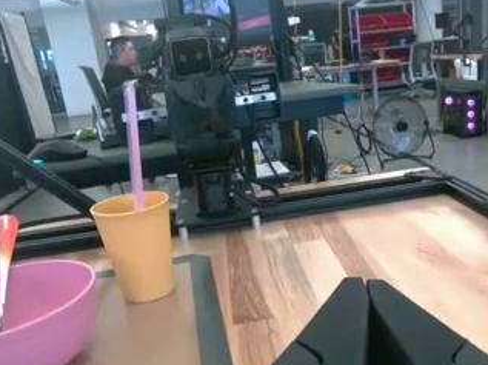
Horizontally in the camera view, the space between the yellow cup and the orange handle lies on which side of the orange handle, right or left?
Right.
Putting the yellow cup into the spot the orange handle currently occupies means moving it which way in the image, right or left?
Left.
